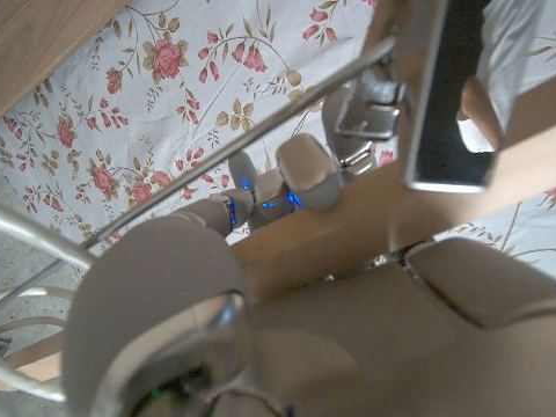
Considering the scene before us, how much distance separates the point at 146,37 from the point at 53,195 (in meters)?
0.43

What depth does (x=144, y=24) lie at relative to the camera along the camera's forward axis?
1.394 ft

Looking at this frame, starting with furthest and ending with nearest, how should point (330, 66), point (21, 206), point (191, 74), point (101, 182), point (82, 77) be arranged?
point (21, 206) > point (101, 182) > point (82, 77) > point (191, 74) > point (330, 66)

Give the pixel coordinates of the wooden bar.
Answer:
(541, 138)

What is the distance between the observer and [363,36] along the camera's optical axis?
353 mm

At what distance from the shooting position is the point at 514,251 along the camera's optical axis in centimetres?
36.9

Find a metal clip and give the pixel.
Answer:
(448,94)

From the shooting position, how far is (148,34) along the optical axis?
1.403 feet

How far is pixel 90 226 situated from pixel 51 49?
1.109ft

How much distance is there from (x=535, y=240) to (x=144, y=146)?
24.99 inches

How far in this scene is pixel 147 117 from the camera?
471 millimetres

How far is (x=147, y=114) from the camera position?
46.9 cm

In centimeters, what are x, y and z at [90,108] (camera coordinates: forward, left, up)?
(49.7, 37.3, 18.2)

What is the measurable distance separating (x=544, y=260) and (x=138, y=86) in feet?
2.21

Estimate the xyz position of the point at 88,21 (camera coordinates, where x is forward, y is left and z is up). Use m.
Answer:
(0.406, 0.305, 0.275)

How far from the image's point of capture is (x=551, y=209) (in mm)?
348

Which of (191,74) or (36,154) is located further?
(36,154)

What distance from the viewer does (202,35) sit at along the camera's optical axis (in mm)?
407

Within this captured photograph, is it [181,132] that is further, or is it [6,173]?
[6,173]
